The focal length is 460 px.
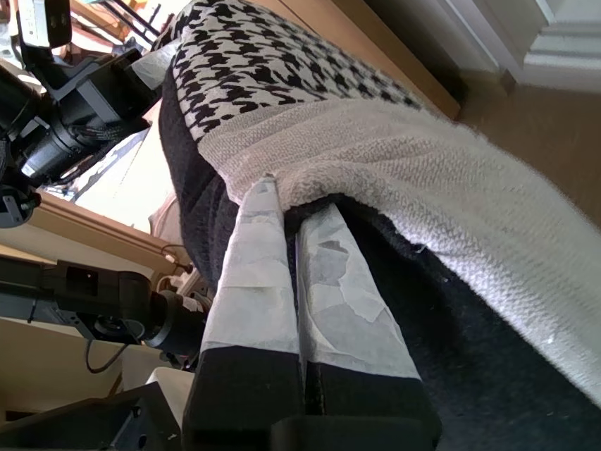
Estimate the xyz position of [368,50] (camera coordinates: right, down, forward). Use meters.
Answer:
(0.134, -0.353, 0.930)

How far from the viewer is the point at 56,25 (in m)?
0.35

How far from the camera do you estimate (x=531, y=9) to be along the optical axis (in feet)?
2.98

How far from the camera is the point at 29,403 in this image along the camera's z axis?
1.43 m

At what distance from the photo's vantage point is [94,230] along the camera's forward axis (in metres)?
1.40

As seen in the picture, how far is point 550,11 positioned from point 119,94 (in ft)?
2.92

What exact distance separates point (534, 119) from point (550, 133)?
4.8 centimetres

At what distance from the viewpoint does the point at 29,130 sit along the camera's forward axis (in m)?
0.39

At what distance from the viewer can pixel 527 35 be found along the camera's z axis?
3.095 feet

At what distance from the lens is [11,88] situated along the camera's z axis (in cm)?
37.1

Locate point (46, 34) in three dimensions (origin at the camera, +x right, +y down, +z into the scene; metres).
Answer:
(-0.214, -0.161, 0.354)

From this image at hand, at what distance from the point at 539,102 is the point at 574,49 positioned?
4.40 inches

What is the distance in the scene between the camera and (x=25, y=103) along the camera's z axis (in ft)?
1.25

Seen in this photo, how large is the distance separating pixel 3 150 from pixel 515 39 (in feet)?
3.07

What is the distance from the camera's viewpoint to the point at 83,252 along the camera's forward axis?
1.40 metres

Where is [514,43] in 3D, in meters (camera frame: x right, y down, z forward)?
(0.418, -0.360, 0.944)
